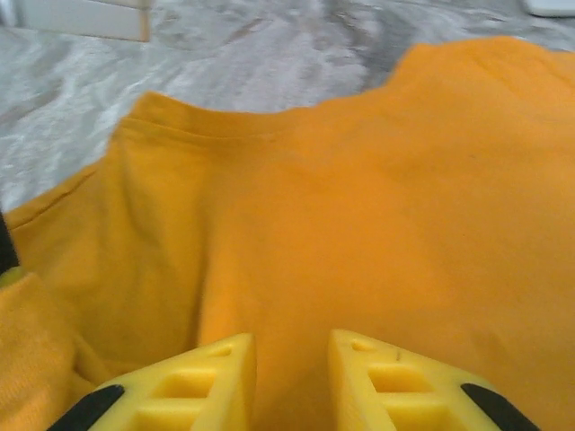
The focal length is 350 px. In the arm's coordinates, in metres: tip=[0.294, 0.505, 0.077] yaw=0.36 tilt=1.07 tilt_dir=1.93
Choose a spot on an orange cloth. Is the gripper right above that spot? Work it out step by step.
Orange cloth: at (400, 213)
Going straight down, the gripper lands at: (292, 383)
Error right in the picture ~ 0.055 m
Error up in the picture ~ 0.076 m
Picture right, in the arm's axes = (cos(yaw), sin(yaw)) = (cos(0.36), sin(0.36)) = (0.936, 0.352)
Picture up, in the arm's axes = (-sin(yaw), cos(yaw)) = (-0.352, 0.936)
Move = error right * picture right + error up * picture up = 0.055 * (0.936, 0.352) + 0.076 * (-0.352, 0.936) = (0.025, 0.090) m
Goal = tip + move = (0.294, 0.505) + (0.025, 0.090) = (0.319, 0.595) m
Distance to move = sqrt(0.025**2 + 0.090**2) = 0.093 m
Lined up (within 0.02 m)? 0.093 >= 0.02, so no
